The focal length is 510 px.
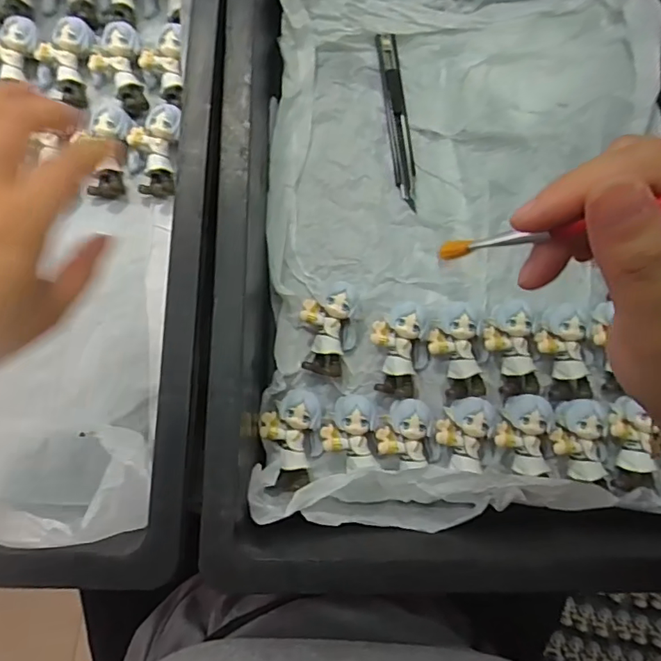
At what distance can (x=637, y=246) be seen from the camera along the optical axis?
5.29 inches

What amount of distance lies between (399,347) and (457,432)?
6.7 centimetres

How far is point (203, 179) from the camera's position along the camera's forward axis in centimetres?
28.2

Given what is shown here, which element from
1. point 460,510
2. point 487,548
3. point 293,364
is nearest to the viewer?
point 487,548

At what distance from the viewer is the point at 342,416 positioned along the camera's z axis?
32.4 cm

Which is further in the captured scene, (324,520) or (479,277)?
(479,277)

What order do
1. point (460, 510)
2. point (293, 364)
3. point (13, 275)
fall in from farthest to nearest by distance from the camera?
point (293, 364) → point (460, 510) → point (13, 275)

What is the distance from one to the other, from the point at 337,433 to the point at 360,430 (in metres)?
0.016

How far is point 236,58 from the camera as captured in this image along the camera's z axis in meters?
0.294

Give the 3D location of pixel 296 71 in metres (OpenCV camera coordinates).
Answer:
(-0.025, -0.188, 0.371)

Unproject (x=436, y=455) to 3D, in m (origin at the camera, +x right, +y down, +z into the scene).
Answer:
(0.070, 0.083, 0.339)

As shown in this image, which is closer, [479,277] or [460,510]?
[460,510]

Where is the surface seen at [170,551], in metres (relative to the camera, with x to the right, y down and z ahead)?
(-0.078, 0.107, 0.249)

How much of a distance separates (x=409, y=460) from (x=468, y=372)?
6.8 centimetres

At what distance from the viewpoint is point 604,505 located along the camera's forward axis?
0.972 ft

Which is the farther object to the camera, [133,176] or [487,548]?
[133,176]

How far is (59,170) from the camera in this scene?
21.2cm

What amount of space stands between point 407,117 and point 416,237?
0.299 feet

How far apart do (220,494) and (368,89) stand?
0.305m

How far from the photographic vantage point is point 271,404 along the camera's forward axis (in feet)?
1.097

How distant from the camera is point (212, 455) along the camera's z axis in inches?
10.14

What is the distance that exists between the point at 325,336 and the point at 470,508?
139 mm

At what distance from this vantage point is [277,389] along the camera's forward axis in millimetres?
334
